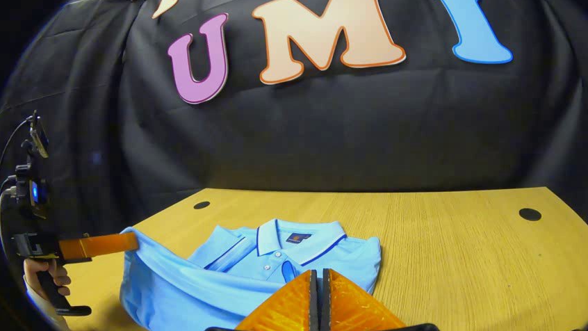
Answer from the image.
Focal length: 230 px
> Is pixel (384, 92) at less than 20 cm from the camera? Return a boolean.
False
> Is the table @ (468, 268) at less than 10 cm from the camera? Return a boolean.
False
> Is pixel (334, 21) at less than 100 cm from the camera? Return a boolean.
True
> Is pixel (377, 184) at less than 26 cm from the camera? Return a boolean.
False
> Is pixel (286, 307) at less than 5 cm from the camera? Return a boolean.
False
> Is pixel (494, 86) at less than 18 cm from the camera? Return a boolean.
False
